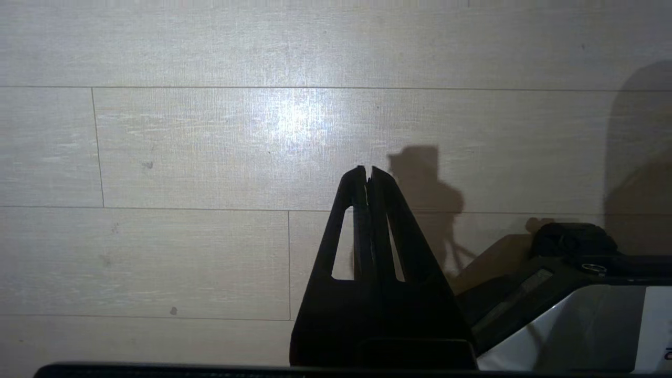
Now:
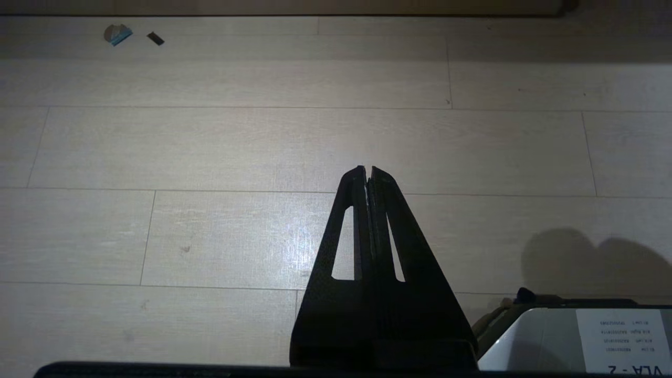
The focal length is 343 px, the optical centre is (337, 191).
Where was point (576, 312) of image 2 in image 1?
[646, 289]
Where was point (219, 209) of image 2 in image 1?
[181, 113]
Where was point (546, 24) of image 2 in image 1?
out of view
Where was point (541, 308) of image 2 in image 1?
[601, 285]
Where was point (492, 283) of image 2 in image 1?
[519, 201]
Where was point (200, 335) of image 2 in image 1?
[185, 260]
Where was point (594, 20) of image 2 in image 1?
out of view
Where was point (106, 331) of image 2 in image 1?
[81, 256]
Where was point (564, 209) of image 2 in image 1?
[632, 108]
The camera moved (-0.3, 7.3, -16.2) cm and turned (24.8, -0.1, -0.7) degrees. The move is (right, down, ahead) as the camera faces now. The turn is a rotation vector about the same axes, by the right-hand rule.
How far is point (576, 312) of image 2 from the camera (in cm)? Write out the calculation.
Same point in image 1: (646, 289)
Lens distortion: small
Corrected for the turn = (646, 289) rotated by (-24.8, 0.1, 0.7) degrees = (729, 492)
Shift in y = 492 − 312 = 180 px
Pixels from centre = 492 − 191 = 301 px
Depth = (focal length × move down − pixels from centre × move ahead) ÷ shift = (343 × 7.3 − 301 × (-16.2)) ÷ 180 = (2503.9 − (-4876.2)) ÷ 180 = 7380.1 ÷ 180 = 41.0 cm
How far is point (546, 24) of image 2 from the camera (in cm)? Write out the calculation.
Same point in image 1: out of view, so can't triangulate
Estimated depth ≈ 80.3 cm
